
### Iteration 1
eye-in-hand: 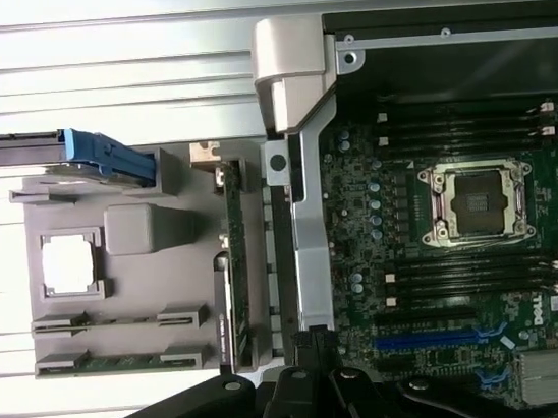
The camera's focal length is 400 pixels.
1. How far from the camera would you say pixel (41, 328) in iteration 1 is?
roughly 13.7 in

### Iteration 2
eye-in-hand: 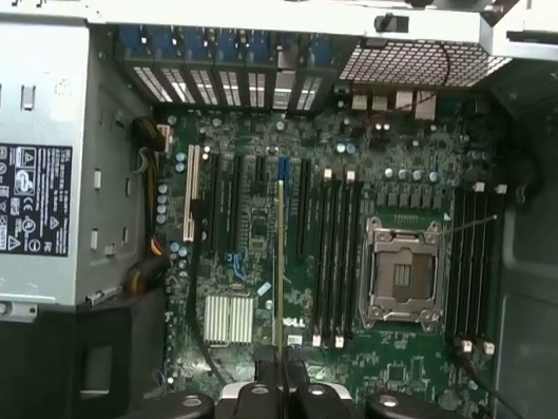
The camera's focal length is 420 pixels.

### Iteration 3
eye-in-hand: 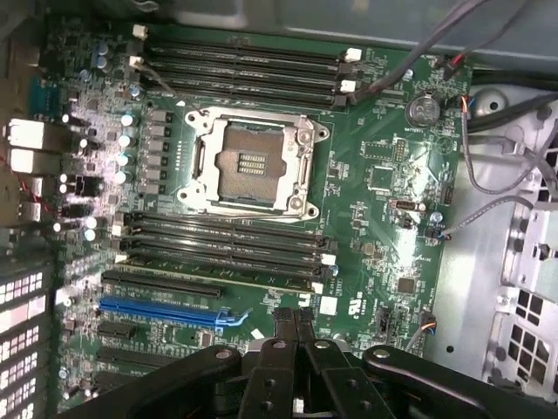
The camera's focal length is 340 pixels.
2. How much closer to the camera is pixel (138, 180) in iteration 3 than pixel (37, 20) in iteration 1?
5.2 in
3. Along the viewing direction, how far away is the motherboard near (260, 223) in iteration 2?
roughly 15.1 in
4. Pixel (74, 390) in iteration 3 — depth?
roughly 10.4 in
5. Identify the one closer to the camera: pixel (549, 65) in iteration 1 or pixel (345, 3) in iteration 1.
pixel (549, 65) in iteration 1
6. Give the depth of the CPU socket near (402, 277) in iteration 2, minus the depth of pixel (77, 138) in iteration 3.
5.2 in
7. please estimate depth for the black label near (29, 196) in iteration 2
roughly 9.2 in
